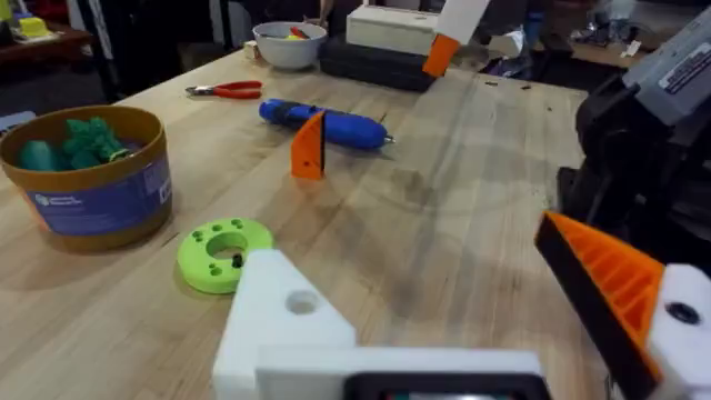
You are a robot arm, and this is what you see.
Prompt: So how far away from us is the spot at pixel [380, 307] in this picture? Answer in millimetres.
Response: 360 mm, roughly.

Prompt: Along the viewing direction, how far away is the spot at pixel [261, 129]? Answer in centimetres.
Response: Its depth is about 62.8 cm.

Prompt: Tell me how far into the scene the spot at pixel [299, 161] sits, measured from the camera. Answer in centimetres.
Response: About 50.9 cm from the camera.

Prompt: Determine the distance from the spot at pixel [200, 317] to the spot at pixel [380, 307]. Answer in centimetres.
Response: Best guess: 15.4 cm.

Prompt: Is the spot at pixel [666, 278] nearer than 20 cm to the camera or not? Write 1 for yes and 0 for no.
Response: 1

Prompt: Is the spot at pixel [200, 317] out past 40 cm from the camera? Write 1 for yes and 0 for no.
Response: 0

